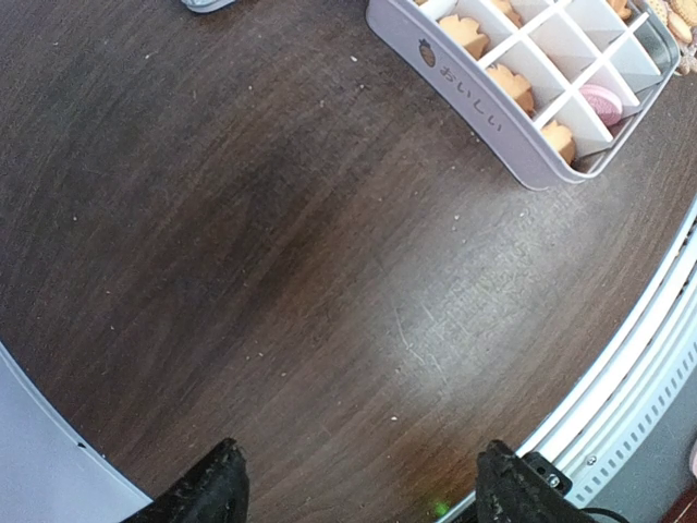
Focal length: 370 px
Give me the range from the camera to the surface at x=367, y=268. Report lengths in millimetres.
approx. 230mm
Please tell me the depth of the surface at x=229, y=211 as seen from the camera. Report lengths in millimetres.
approx. 222mm
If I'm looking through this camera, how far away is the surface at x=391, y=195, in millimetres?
approx. 227mm
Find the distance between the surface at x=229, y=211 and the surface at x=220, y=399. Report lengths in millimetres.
approx. 128mm
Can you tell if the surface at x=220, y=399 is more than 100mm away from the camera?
yes
